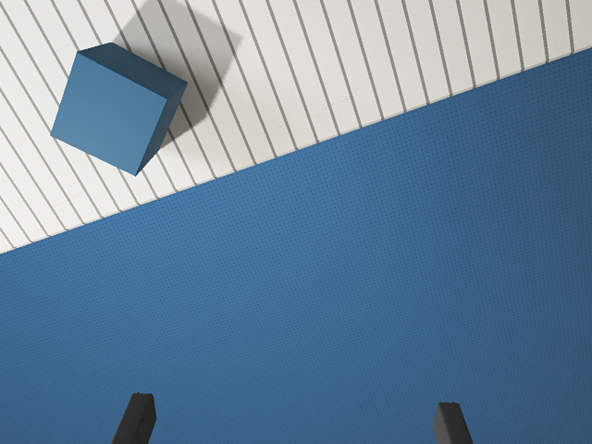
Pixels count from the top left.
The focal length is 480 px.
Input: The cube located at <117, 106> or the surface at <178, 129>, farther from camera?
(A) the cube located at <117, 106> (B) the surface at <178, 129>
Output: B
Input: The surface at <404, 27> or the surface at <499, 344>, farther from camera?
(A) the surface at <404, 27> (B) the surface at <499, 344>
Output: B
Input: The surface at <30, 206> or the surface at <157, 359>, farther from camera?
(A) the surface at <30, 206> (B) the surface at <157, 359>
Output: B
